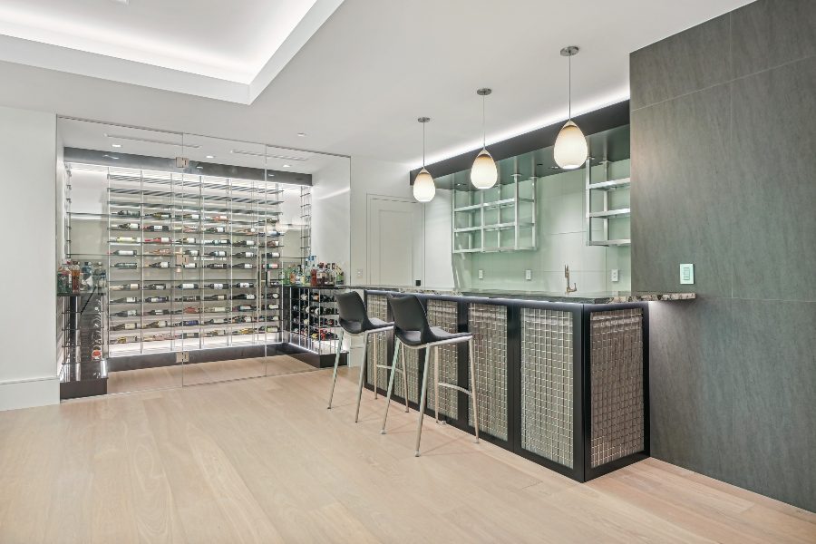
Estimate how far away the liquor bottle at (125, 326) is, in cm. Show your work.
Endpoints: (110, 327), (136, 325)
Physical span ≈ 28.6 cm
Apparent span = √((136 - 110)² + (327 - 325)²) = 26 px
Focal length ≈ 460 px
Depth = focal length · physical span / apparent span = 460 · 28.6 / 26 = 506.0 cm
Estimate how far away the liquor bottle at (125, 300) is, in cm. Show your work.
Endpoints: (110, 301), (137, 300)
Physical span ≈ 29.0 cm
Apparent span = √((137 - 110)² + (301 - 300)²) = 27 px
Depth = focal length · physical span / apparent span = 460 · 29.0 / 27 = 494.1 cm
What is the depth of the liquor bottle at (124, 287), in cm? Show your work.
Endpoints: (110, 288), (138, 286)
Physical span ≈ 30.9 cm
Apparent span = √((138 - 110)² + (288 - 286)²) = 28 px
Depth = focal length · physical span / apparent span = 460 · 30.9 / 28 = 507.6 cm
